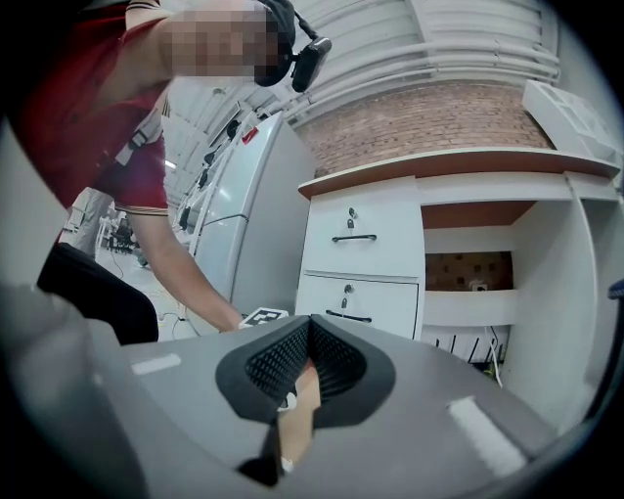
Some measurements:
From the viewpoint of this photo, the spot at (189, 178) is 377.0 cm away.
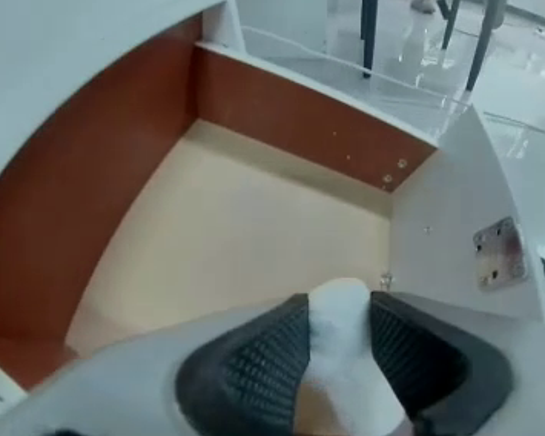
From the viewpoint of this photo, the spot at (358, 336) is 10.4 cm away.
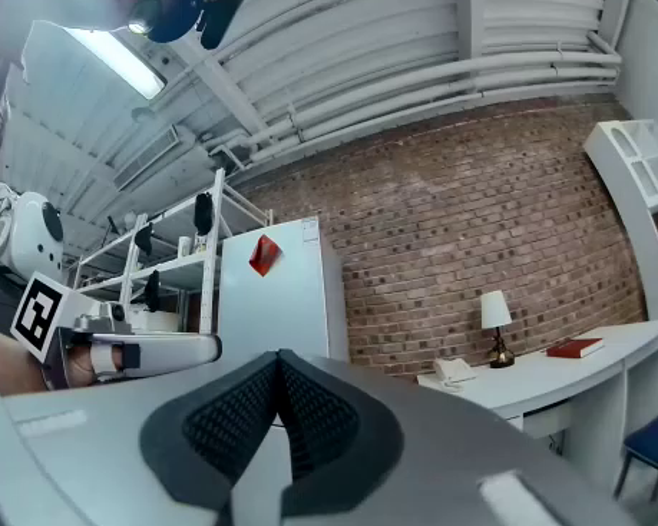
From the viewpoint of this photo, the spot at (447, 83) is 128.1 cm away.
